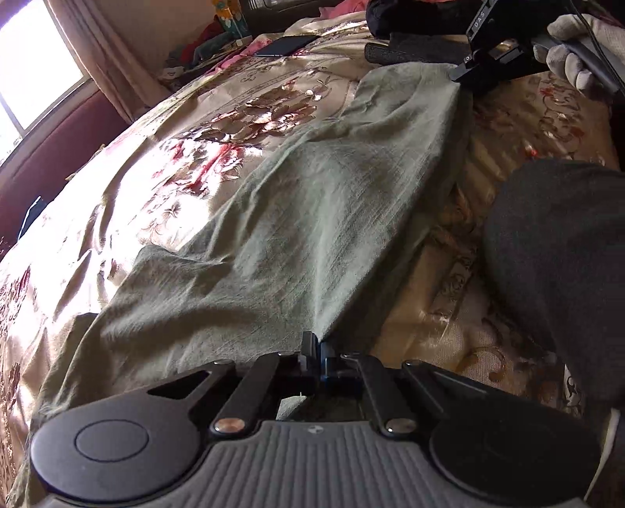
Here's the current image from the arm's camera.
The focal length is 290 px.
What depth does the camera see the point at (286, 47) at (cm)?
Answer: About 74.8 centimetres.
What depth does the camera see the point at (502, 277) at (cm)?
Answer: About 15.4 centimetres.
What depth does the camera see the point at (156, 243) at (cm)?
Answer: About 27.7 centimetres.
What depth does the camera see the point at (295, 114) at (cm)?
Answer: About 36.2 centimetres.
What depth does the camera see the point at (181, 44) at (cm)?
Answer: About 143.6 centimetres.
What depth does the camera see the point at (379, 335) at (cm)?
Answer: About 16.1 centimetres.
